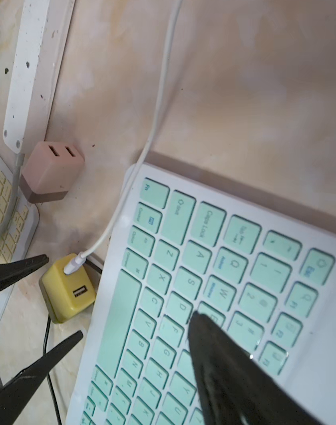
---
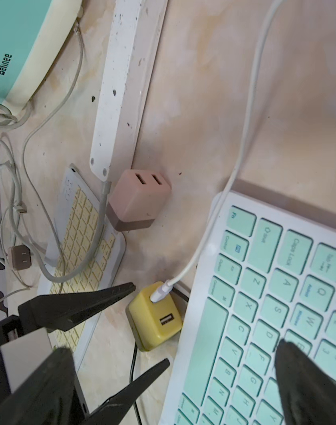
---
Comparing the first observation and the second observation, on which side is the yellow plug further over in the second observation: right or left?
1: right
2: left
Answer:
1
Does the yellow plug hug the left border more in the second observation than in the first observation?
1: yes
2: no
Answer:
2
